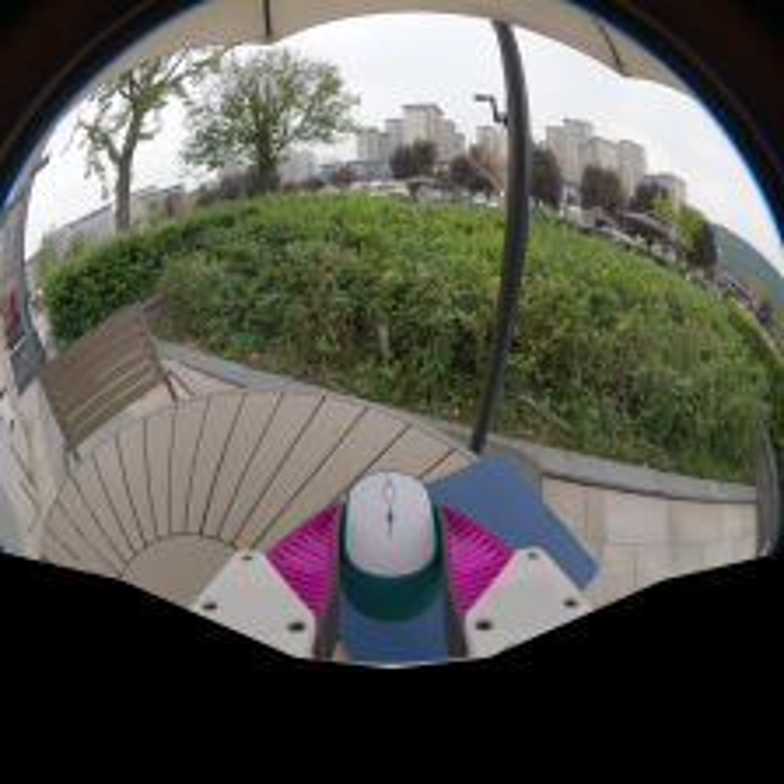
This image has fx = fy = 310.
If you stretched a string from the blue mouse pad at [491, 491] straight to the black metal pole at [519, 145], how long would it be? 614 mm.
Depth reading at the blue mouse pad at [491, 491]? 323 mm.
